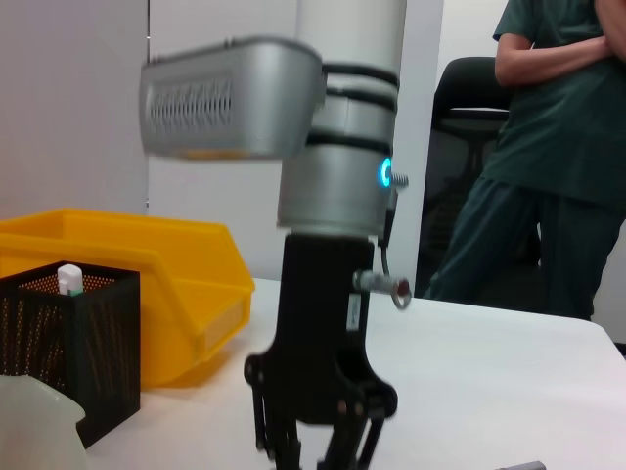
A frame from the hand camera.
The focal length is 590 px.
1. Straight-line distance, the pen holder @ (68, 352) to the glue @ (69, 279), in mm? Answer in JSON.
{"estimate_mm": 48}
2. Tell me which of the glue @ (69, 279) and the surface at (264, 317) sits nearer to the lens. Answer in JSON.
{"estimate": "glue @ (69, 279)"}
3. How far does the dark chair @ (460, 157) sit from the surface at (277, 390), in mm? Answer in JSON.
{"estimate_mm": 2144}
4. How far is the pen holder @ (68, 352) from where the picture was taken, in mm? Answer in JSON.
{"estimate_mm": 386}
